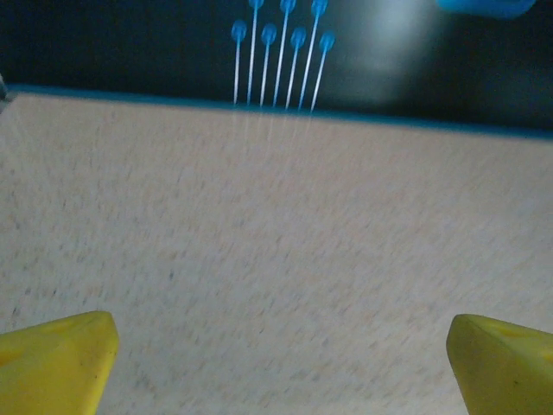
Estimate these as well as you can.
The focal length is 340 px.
1. what's the real distance the spot at column 54, row 258 to the spot at column 375, row 28
In centimetres, please.
About 42 cm.
2. Please tell me the depth of the spot at column 54, row 258 as seen from the camera. In centimetres, please.
About 26 cm.
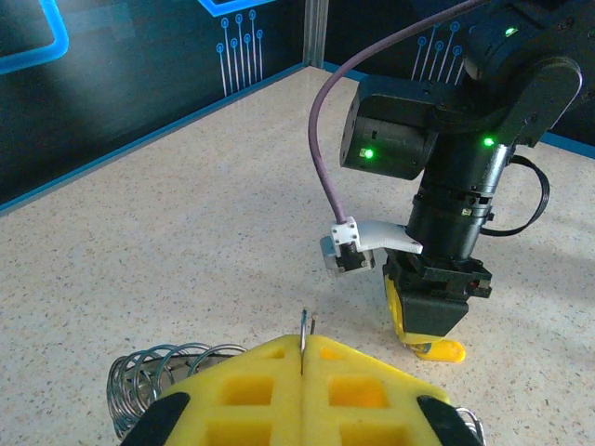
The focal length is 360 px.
3. what's the real distance the spot at column 392, row 143 to the spot at column 310, row 63
In centimetres, please.
About 70 cm.
4. Please tell me the depth of the spot at column 386, row 79 as seen from the camera. In centimetres, please.
About 27 cm.
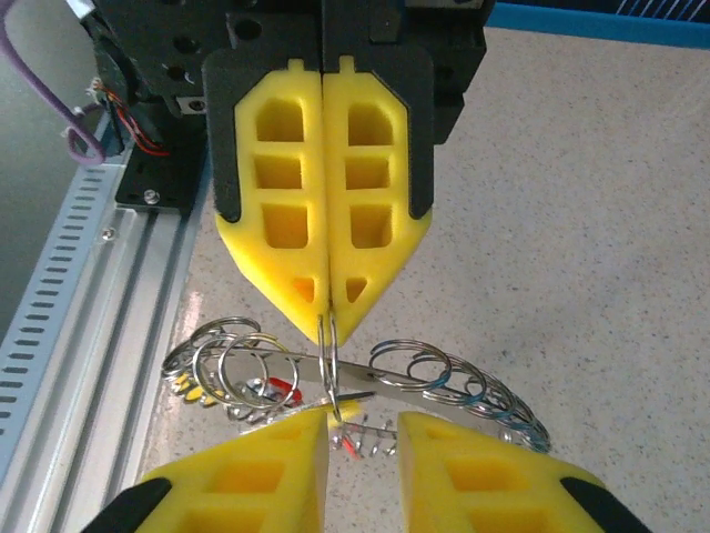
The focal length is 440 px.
5. what's the real distance the spot at column 402, row 264 to the spot at column 18, row 315
In centimetres, please.
About 38 cm.
6. Please tell me the depth of the spot at column 475, row 56 as seen from the camera. In centimetres, please.
About 13 cm.
